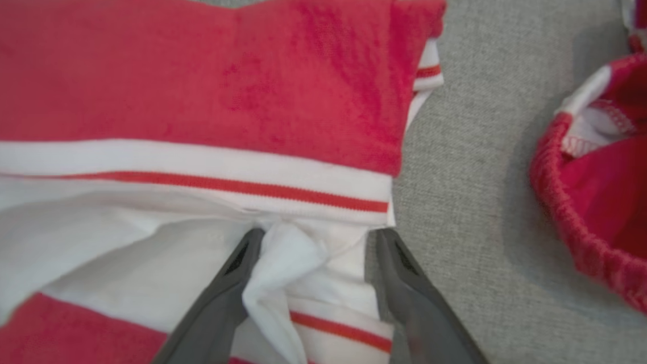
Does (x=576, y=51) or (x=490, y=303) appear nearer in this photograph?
(x=490, y=303)

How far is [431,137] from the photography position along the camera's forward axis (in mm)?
99

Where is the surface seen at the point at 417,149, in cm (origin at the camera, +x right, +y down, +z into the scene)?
(3.2, -1.1, 9.8)

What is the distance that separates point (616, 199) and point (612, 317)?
5.0 centimetres

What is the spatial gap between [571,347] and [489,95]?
3.60 inches

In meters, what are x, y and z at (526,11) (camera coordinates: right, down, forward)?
(0.084, -0.071, 0.117)

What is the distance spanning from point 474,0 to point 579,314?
0.12m

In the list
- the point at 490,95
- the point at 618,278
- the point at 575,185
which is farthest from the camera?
the point at 490,95

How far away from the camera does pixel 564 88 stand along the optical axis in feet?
0.35

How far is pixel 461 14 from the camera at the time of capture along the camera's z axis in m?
0.11

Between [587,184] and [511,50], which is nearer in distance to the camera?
[587,184]

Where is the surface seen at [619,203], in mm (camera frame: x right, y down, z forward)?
(83, 6, 78)

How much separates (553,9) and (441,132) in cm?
8.2

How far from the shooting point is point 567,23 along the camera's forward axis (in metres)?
0.12

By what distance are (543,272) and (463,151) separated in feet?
0.16

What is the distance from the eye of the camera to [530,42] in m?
0.11

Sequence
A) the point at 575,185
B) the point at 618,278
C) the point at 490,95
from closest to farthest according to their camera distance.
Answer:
1. the point at 618,278
2. the point at 575,185
3. the point at 490,95

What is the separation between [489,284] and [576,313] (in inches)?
1.35

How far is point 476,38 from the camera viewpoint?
110 millimetres

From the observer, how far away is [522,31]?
4.49 inches

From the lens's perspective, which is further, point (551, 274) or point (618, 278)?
point (551, 274)

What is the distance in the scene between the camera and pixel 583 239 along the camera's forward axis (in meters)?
0.07

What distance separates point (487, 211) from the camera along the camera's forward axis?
0.316ft
